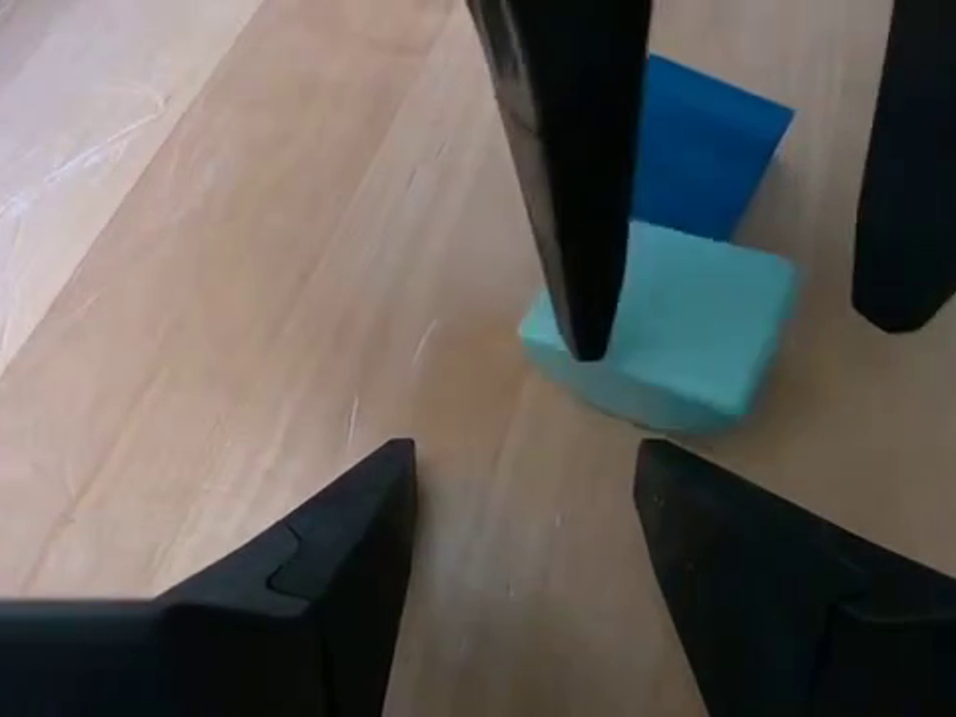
In the image, the sideways direction away from the light teal cube at <668, 317> for the gripper is left.
Looking at the image, the light teal cube at <668, 317> is positioned relative to the darker blue block at <696, 138> in this vertical direction: down.
To line up with the gripper, the darker blue block at <696, 138> must be moved to the left in this image.
